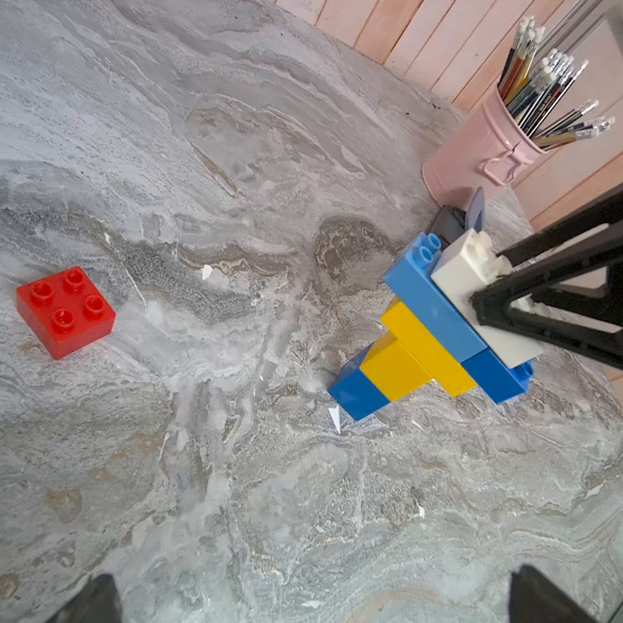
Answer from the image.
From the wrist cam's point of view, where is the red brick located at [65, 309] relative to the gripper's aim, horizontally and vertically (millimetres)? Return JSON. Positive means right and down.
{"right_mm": -119, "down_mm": -23}
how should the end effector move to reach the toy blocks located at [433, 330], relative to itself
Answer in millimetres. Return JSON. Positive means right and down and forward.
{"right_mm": 63, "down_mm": -7, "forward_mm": 131}
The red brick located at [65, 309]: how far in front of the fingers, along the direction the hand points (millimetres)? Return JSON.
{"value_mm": 117}
